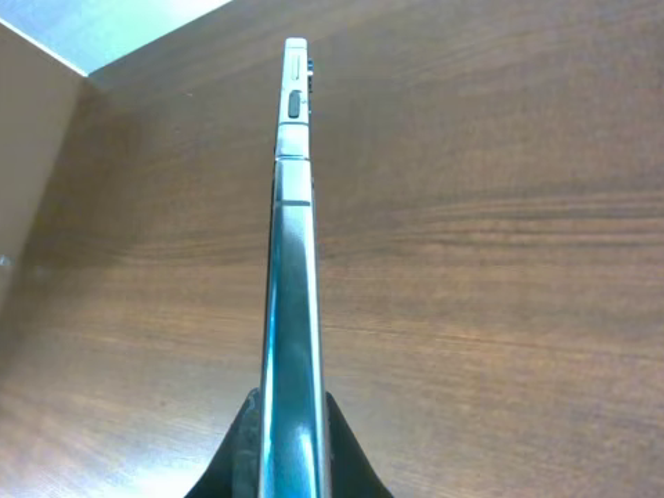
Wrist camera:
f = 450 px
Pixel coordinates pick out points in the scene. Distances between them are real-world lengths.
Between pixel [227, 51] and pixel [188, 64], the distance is 9 centimetres.
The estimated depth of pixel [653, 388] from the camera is 26 centimetres.
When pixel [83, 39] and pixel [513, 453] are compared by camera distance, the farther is pixel [83, 39].
